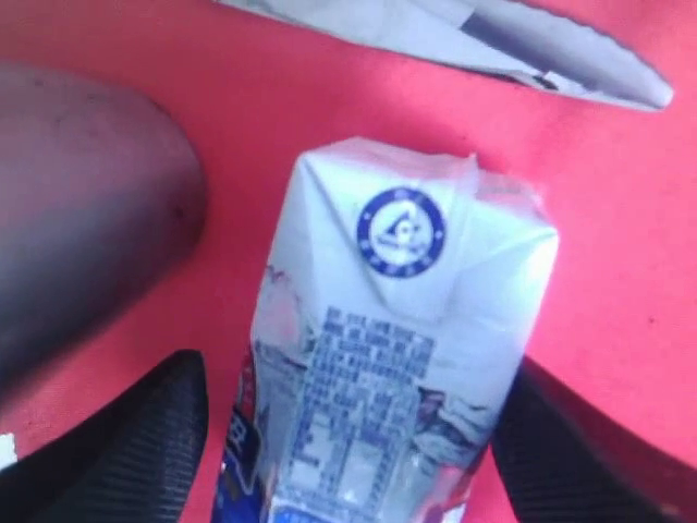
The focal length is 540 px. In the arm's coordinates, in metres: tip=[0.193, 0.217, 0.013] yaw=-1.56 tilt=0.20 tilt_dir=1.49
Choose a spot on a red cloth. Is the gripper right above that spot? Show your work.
Red cloth: pixel (259, 92)
Where the gripper would land: (353, 391)
Gap right in the picture ≈ -0.030 m
Gap up in the picture ≈ 0.061 m
Picture right, in the arm's axes = (cos(yaw), sin(yaw)) = (cos(-1.56), sin(-1.56)) = (0.011, -1.000)
Picture up, in the arm's axes = (-sin(yaw), cos(yaw)) = (1.000, 0.011)
Move = gap right × picture right + gap up × picture up = -0.030 × (0.011, -1.000) + 0.061 × (1.000, 0.011) = (0.061, 0.031) m
Goal = tip + move = (0.193, 0.217) + (0.061, 0.031) = (0.254, 0.248) m
Distance to move = √(0.061² + 0.031²) = 0.068 m
Lined up (within 0.02 m)? 0.068 ≥ 0.02, so no
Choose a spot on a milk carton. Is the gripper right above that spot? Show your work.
Milk carton: pixel (412, 258)
Where the gripper would land: (353, 391)
Gap right in the picture ≈ 0.012 m
Gap up in the picture ≈ 0.041 m
Picture right, in the arm's axes = (cos(yaw), sin(yaw)) = (cos(-1.56), sin(-1.56)) = (0.011, -1.000)
Picture up, in the arm's axes = (-sin(yaw), cos(yaw)) = (1.000, 0.011)
Move = gap right × picture right + gap up × picture up = 0.012 × (0.011, -1.000) + 0.041 × (1.000, 0.011) = (0.041, -0.012) m
Goal = tip + move = (0.193, 0.217) + (0.041, -0.012) = (0.234, 0.205) m
Distance to move = √(0.041² + (-0.012)²) = 0.043 m
Lined up (within 0.02 m)? 0.043 ≥ 0.02, so no
